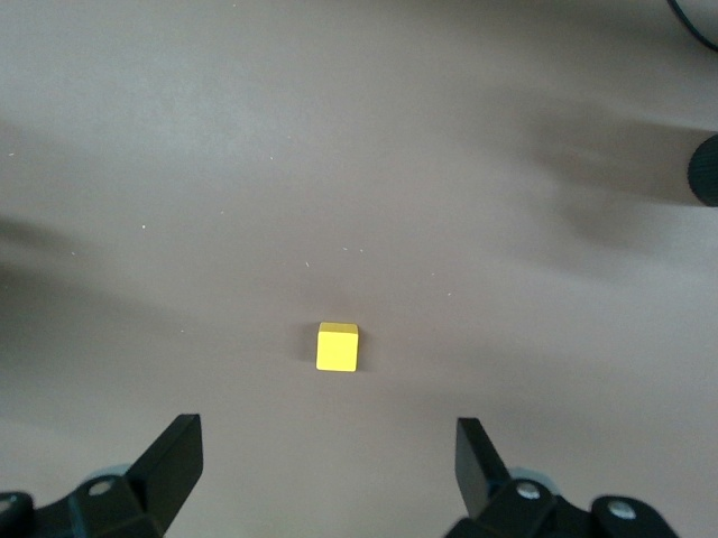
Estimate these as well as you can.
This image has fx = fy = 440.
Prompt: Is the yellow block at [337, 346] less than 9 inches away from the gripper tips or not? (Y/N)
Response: N

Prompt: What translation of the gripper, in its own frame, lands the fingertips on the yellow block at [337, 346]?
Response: 0.6 inches left; 3.1 inches down; 14.6 inches forward

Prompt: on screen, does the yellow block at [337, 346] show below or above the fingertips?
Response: above

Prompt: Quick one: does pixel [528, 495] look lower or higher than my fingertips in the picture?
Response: lower

